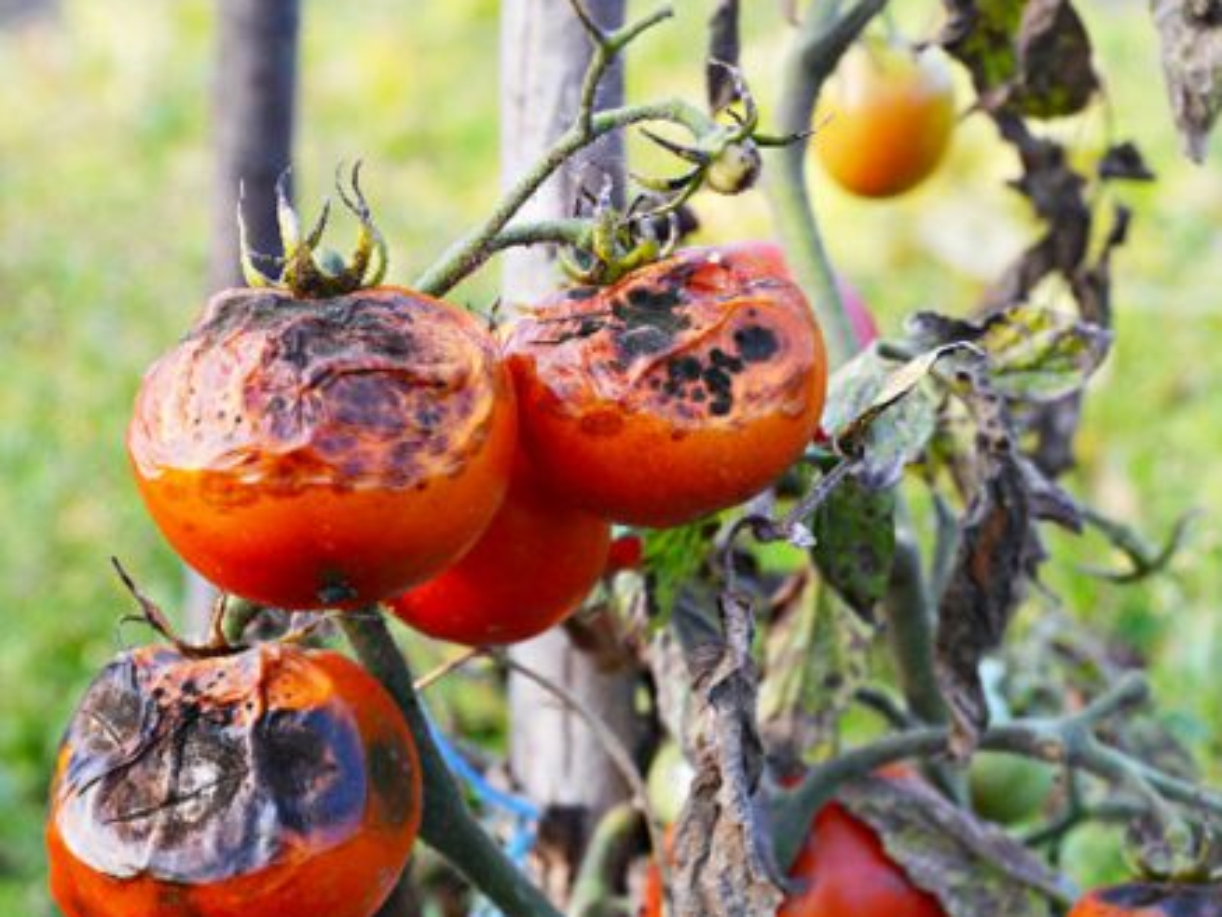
closer to camera (the tomato calyx seen at (x=320, y=258) vs the thick green stem seen at (x=532, y=904)):
the tomato calyx
straight-line distance the withered leaf seen at (x=722, y=817) to the thick green stem seen at (x=532, y=904):
6.1 centimeters
the tomato calyx seen at (x=320, y=258) grip opening:
2.5 centimeters
